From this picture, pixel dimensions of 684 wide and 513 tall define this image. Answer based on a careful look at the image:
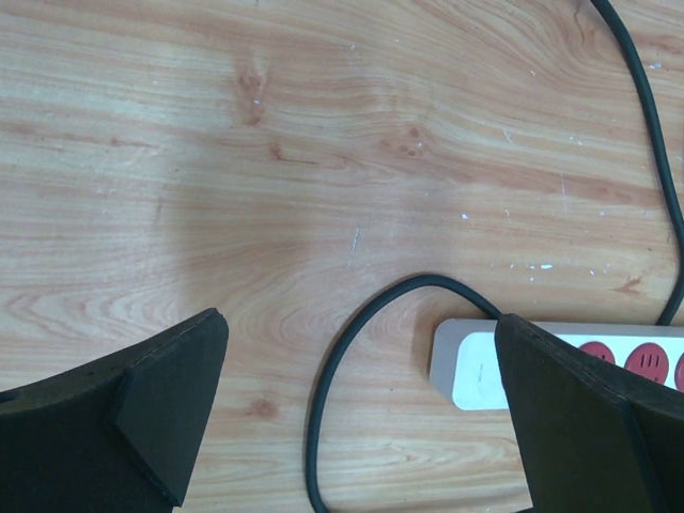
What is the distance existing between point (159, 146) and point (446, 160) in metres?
0.155

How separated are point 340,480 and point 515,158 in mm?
225

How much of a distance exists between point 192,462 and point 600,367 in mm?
104

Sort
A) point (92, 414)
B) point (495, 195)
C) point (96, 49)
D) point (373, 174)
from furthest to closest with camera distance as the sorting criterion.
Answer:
point (495, 195) > point (373, 174) > point (96, 49) > point (92, 414)

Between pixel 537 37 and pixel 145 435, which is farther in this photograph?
pixel 537 37

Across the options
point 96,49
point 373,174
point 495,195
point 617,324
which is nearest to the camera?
point 96,49

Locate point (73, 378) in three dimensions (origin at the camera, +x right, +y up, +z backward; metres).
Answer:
(-0.051, -0.023, -0.089)

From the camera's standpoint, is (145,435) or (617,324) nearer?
(145,435)

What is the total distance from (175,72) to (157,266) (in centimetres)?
9.6

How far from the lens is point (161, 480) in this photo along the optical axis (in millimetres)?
104

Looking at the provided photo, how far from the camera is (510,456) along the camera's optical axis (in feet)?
1.017

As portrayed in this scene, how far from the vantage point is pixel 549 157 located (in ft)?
0.935

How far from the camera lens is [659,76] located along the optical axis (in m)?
0.297

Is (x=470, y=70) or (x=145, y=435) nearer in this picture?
(x=145, y=435)

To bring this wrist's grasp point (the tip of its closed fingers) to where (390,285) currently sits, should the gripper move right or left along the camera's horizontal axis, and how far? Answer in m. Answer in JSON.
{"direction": "right", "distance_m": 0.022}

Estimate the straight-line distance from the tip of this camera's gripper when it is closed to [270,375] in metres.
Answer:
0.129

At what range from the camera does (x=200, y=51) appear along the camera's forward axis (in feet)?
0.747

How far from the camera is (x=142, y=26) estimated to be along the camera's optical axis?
22.0 centimetres

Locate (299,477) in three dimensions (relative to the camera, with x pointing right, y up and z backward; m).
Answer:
(-0.025, -0.131, -0.273)

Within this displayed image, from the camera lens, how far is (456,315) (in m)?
0.284

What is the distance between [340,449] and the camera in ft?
0.909

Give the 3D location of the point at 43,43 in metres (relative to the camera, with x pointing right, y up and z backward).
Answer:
(-0.133, 0.095, -0.211)

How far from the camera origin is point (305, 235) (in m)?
0.253

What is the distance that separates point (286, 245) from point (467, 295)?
4.46 inches

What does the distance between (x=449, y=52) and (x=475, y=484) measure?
0.906 ft

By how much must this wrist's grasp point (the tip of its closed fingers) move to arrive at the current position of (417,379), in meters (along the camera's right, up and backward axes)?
(0.040, -0.057, -0.135)

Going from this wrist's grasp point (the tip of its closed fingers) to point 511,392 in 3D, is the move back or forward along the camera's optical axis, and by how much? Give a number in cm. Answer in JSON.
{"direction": "back", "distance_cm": 1.8}
